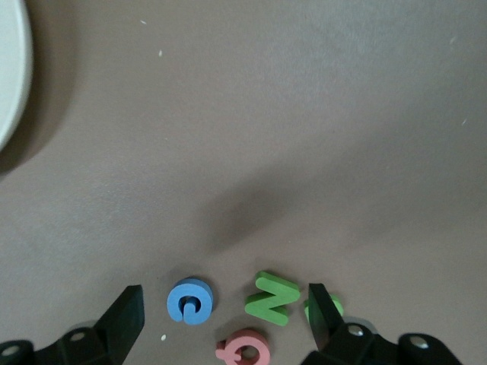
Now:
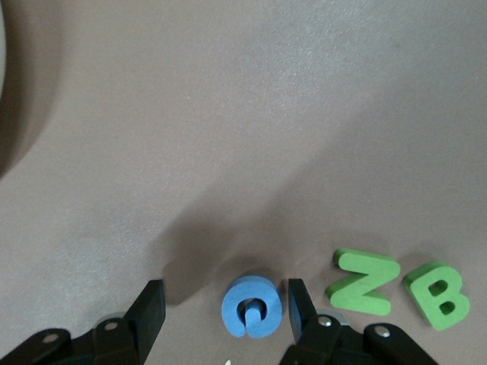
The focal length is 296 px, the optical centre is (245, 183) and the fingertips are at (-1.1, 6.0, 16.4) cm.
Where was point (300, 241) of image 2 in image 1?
[232, 261]
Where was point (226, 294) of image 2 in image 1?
[173, 289]
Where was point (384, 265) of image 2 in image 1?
[288, 291]
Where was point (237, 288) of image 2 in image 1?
[181, 287]
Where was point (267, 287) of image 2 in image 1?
[203, 290]
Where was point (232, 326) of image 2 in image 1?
[173, 313]
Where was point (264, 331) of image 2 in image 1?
[196, 320]
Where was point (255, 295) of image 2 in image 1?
[193, 294]
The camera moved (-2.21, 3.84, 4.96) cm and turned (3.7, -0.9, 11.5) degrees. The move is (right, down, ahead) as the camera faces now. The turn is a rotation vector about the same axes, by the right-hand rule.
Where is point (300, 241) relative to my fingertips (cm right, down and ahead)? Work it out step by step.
Match in image 1: (232, 261)
Lens distortion: small
Without the rotation = (232, 261) rotated by (-3.7, 0.9, -11.5) degrees = (254, 282)
Disparity in x = 254 − 300 = -46 px
Pixels from centre = 254 − 245 = 9 px
Depth = (focal length × move right − pixels from centre × move ahead) ÷ disparity = (296 × (-2.21) − 9 × 4.96) ÷ (-46) = (-654.16 − 44.64) ÷ (-46) = -698.8 ÷ (-46) = 15.2 cm
Right of the camera = (x − centre x) × depth ÷ focal length = (300 − 245) × 15.2 ÷ 296 = 2.8 cm
Down from the camera = (y − centre y) × depth ÷ focal length = (241 − 183) × 15.2 ÷ 296 = 3.0 cm
Offset = (right, down, depth) − fingertips = (2.8, 3.0, 15.2) − (-1.1, 6.0, 16.4) = (3.9, -3.0, -1.2) cm
Between the fingers? no
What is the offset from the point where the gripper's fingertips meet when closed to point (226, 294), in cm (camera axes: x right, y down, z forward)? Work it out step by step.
Match in image 1: (173, 289)
Lens distortion: small
Without the rotation = (173, 289) rotated by (-3.7, 0.9, -11.5) degrees = (201, 323)
Disparity in y = 323 − 294 = 29 px
Pixels from centre = 323 − 183 = 140 px
Depth = (focal length × move down − pixels from centre × move ahead) ÷ disparity = (296 × 3.84 − 140 × 4.96) ÷ 29 = (1136.64 − 694.4) ÷ 29 = 442.24 ÷ 29 = 15.2 cm
Right of the camera = (x − centre x) × depth ÷ focal length = (226 − 245) × 15.2 ÷ 296 = -1.0 cm
Down from the camera = (y − centre y) × depth ÷ focal length = (294 − 183) × 15.2 ÷ 296 = 5.7 cm
Offset = (right, down, depth) − fingertips = (-1.0, 5.7, 15.2) − (-1.1, 6.0, 16.4) = (0.1, -0.3, -1.2) cm
Between the fingers? yes
